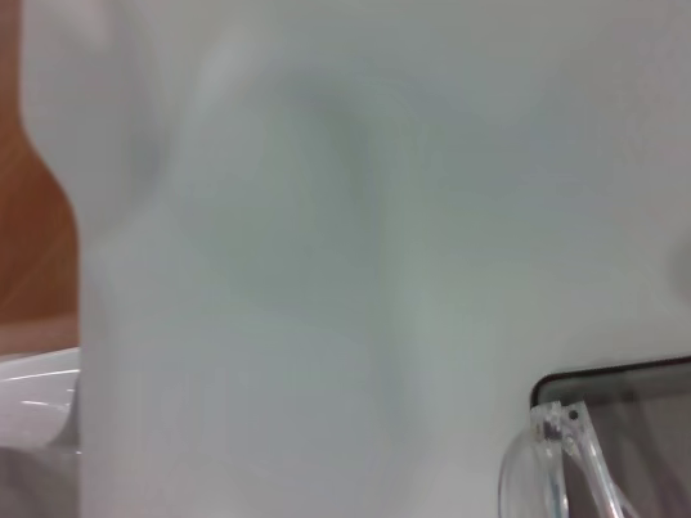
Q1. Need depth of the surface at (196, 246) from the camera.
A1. 29.9 cm.

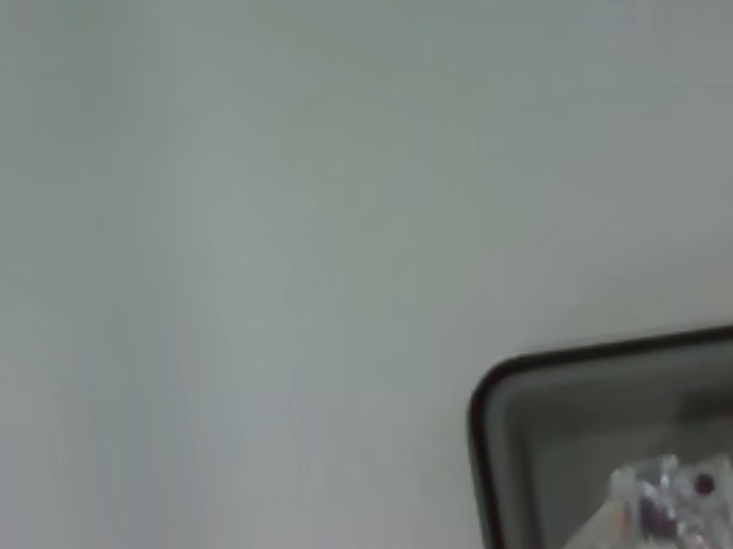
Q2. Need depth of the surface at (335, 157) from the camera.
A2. 25.2 cm.

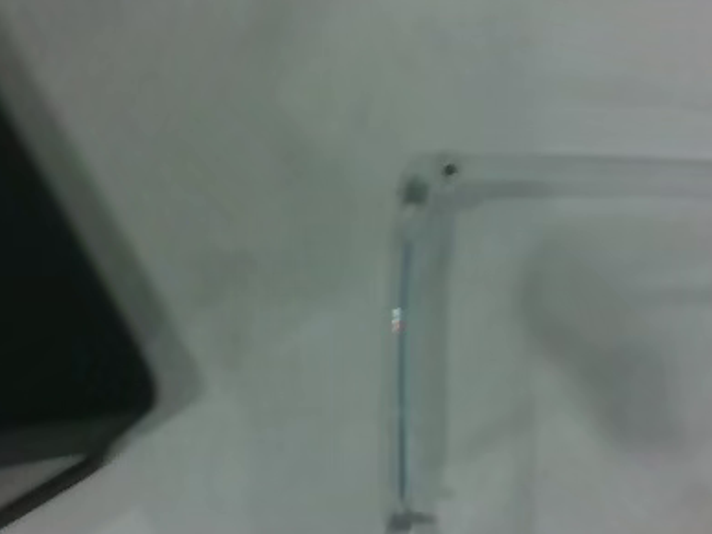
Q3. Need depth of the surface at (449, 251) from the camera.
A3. 23.4 cm.

